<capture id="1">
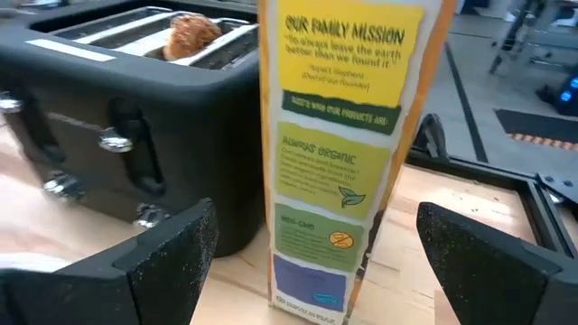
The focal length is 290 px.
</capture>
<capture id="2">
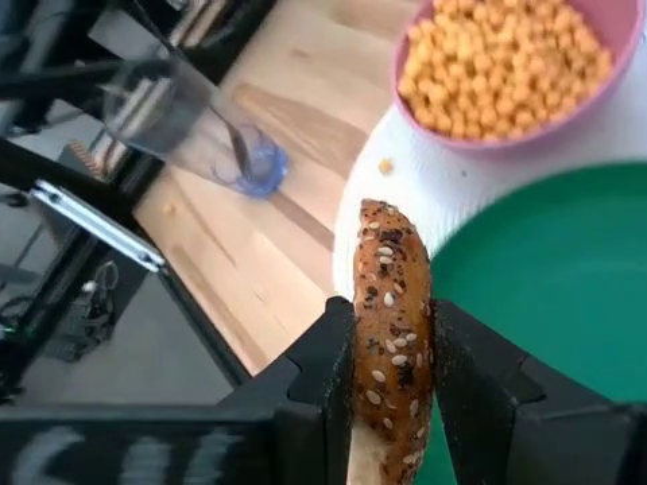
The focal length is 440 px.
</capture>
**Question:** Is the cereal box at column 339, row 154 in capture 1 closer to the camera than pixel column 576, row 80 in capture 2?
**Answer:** Yep

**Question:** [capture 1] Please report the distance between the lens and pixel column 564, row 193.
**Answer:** 14.1 inches

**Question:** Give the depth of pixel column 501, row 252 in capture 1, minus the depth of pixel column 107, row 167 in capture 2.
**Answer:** -22.7 inches

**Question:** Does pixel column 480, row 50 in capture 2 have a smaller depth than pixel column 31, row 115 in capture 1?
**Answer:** Nope

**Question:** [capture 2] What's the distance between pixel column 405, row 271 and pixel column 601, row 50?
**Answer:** 10.5 inches

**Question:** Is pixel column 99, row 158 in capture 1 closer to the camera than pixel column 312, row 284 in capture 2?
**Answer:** Yep

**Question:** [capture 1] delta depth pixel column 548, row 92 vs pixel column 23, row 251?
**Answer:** 83.6 inches

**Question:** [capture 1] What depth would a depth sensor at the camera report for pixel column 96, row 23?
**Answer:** 11.7 inches

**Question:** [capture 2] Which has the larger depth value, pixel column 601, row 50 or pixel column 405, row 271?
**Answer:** Pixel column 601, row 50

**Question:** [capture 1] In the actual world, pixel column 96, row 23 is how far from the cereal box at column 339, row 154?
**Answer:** 12.3 inches

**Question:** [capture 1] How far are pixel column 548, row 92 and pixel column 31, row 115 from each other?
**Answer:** 127.2 inches

